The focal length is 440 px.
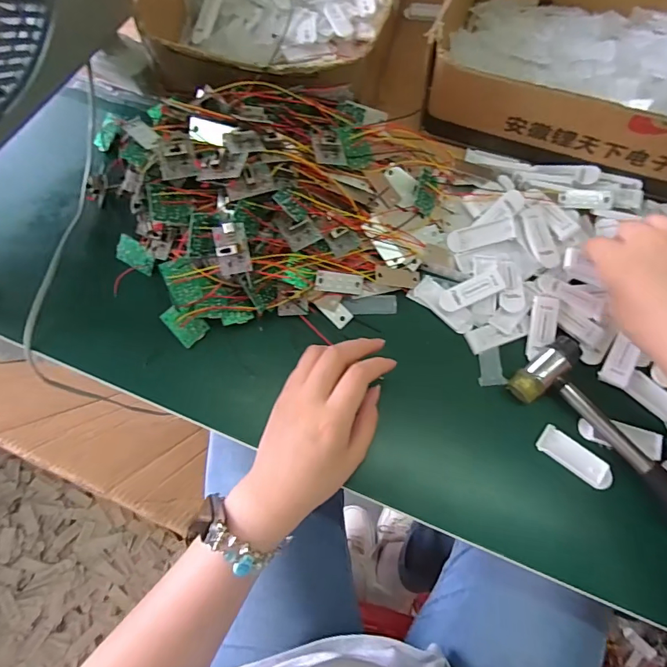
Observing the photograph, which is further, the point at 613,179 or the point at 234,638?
the point at 234,638

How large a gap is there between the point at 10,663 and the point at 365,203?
3.144ft

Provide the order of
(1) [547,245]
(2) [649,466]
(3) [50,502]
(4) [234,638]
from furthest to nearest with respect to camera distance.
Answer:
1. (3) [50,502]
2. (4) [234,638]
3. (1) [547,245]
4. (2) [649,466]

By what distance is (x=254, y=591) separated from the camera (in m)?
0.46

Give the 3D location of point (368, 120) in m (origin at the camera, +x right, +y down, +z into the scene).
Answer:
(0.031, -0.194, 0.399)

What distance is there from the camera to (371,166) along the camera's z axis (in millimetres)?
384

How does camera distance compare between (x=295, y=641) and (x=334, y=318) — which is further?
(x=295, y=641)

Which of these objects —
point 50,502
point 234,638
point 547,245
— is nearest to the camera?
point 547,245

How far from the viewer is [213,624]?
308 mm

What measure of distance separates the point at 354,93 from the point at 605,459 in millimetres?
369

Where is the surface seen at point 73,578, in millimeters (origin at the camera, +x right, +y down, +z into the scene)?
(-493, 465, 832)

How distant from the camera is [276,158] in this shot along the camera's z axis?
34.0 centimetres

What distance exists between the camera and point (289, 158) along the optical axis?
34.6cm

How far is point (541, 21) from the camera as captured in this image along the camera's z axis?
44.4cm

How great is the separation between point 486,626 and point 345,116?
0.50 metres

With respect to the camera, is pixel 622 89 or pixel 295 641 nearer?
pixel 622 89

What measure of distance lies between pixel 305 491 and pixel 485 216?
0.27 meters

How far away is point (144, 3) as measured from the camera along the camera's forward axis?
0.39 meters

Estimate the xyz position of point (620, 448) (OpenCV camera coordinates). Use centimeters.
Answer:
(21.5, 8.6, 32.9)

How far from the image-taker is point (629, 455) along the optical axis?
1.071ft

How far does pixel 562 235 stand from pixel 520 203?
47mm

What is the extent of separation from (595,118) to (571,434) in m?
0.26

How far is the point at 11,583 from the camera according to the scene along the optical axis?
2.626 ft
